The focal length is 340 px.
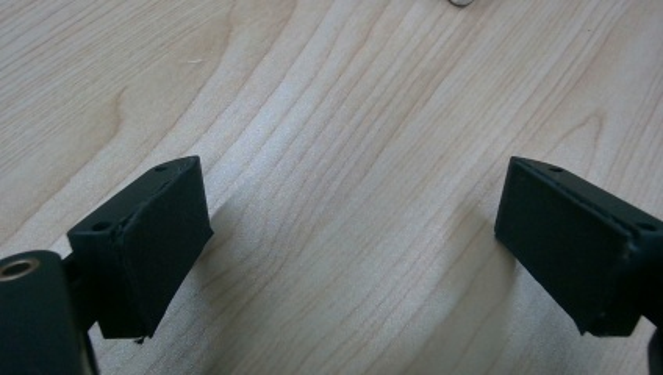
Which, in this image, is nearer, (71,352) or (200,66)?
(71,352)

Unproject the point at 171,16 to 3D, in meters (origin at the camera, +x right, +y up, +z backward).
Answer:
(-0.063, 0.067, -0.132)

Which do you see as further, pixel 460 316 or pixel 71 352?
pixel 460 316

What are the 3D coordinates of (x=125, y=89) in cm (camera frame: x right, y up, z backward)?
(-7.3, 3.5, -11.9)

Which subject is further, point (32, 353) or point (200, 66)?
point (200, 66)

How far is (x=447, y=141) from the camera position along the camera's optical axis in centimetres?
11.4

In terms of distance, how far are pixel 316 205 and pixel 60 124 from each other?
92mm

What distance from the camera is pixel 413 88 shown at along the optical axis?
4.76 inches

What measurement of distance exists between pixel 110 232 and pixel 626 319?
93 millimetres

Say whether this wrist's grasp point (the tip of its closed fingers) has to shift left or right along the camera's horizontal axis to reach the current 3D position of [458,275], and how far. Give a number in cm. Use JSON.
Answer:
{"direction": "right", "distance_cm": 3.2}

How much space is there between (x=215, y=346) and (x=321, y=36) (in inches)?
4.35

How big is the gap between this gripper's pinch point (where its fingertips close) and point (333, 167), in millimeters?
5

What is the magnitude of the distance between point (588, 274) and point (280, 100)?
0.321 feet

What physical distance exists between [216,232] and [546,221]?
0.283ft

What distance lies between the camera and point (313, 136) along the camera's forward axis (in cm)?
11.3

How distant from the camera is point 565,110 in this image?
0.118 meters

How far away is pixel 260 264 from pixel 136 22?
0.107m

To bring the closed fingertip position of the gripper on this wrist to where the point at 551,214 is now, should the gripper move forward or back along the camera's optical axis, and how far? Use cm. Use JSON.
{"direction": "back", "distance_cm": 3.6}

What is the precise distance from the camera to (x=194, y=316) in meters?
0.093

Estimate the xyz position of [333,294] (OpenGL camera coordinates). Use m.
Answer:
(0.001, -0.030, -0.095)

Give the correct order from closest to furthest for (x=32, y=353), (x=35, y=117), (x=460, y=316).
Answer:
(x=32, y=353) < (x=460, y=316) < (x=35, y=117)

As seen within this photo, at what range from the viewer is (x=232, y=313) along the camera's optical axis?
0.093 metres

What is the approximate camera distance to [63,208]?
10.3 centimetres

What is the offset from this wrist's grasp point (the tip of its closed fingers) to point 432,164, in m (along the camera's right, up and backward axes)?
(0.028, 0.003, -0.003)

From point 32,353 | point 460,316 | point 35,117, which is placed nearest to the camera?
point 32,353

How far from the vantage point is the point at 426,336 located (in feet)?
0.302

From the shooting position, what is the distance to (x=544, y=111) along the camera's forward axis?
11.8 centimetres
